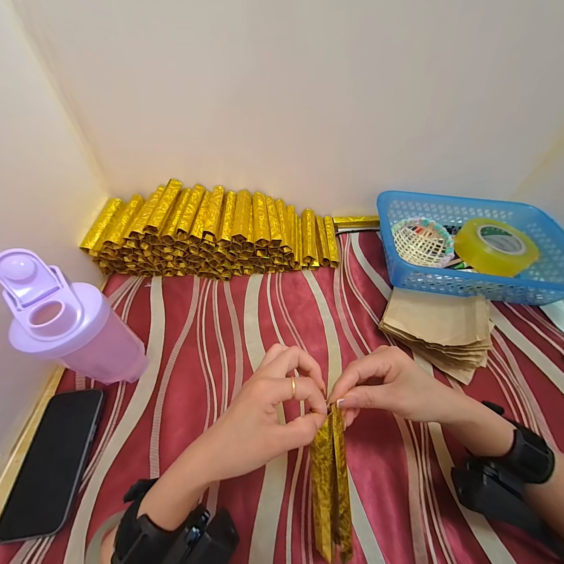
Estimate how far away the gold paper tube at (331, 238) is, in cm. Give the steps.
Edges: (328, 216), (336, 267)
Real size ≈ 11.5 cm
Size in the image = √((336 - 328)² + (267 - 216)²) = 52 px
Focal length ≈ 240 px
Distance = focal length · real size / size in the image = 240 · 11.5 / 52 = 53.1 cm
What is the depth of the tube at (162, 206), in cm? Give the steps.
Edges: (177, 180), (151, 233)
Real size ≈ 10.7 cm
Size in the image = √((177 - 151)² + (233 - 180)²) = 59 px
Distance = focal length · real size / size in the image = 240 · 10.7 / 59 = 43.5 cm
